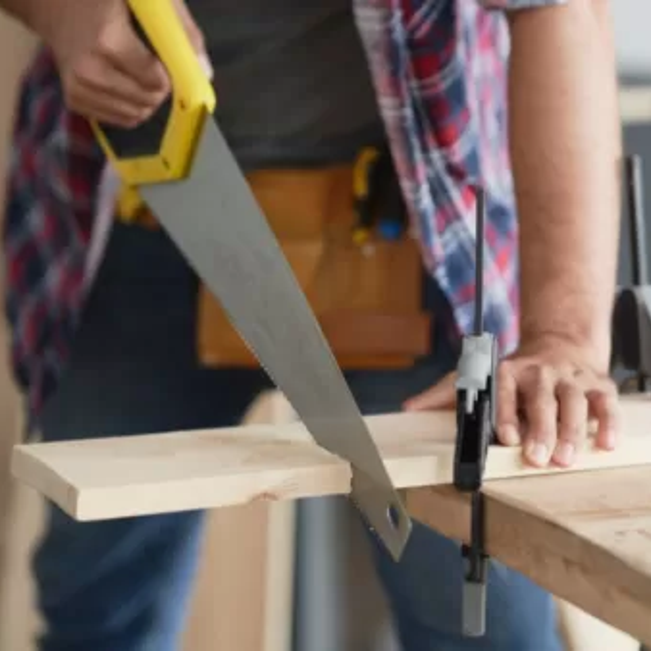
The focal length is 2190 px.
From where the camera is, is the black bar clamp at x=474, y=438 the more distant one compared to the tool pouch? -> No.
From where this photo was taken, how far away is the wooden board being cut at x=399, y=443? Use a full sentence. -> The estimated depth of the wooden board being cut at x=399, y=443 from the camera is 6 feet.
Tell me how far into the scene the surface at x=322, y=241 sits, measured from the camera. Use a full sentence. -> Measured from the camera, the surface at x=322, y=241 is 8 feet away.
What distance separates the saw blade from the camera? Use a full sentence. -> Measured from the camera, the saw blade is 6 feet away.
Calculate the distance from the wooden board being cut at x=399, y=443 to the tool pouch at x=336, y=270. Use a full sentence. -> The vector from the wooden board being cut at x=399, y=443 to the tool pouch at x=336, y=270 has a length of 2 feet.
